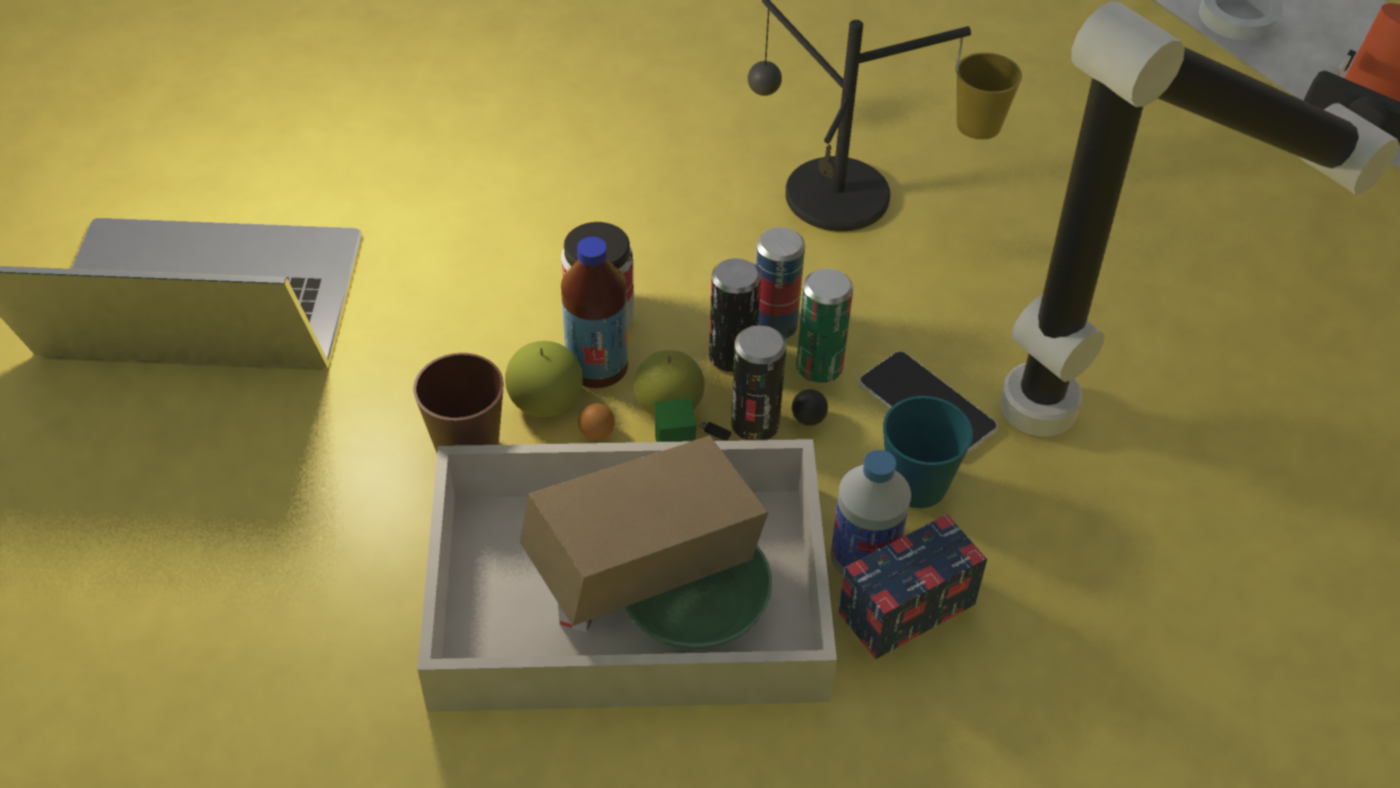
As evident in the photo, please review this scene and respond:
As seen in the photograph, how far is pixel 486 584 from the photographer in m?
1.581

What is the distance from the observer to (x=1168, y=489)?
1.679 metres

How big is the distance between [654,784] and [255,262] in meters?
0.814

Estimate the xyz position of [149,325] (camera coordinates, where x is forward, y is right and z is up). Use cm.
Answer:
(167.9, -58.2, 7.2)

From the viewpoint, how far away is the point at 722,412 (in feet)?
5.701

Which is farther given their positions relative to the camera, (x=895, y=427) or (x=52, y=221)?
(x=52, y=221)

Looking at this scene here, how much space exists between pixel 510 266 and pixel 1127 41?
2.648 ft

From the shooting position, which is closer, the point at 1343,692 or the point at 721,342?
the point at 1343,692

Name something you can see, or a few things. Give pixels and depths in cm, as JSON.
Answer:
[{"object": "can", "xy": [758, 383], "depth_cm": 163.4}]

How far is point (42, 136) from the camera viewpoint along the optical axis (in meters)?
2.020

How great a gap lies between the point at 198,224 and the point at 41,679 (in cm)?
61.8

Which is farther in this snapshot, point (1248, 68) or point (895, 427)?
point (1248, 68)

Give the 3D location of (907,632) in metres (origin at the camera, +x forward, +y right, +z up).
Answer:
(1.533, 0.200, -0.230)

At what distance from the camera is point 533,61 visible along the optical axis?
2139mm

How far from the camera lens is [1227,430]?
173.4 centimetres

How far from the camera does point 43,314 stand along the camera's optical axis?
166.5 cm

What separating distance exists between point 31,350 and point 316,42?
24.77 inches

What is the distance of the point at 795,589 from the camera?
1584 millimetres
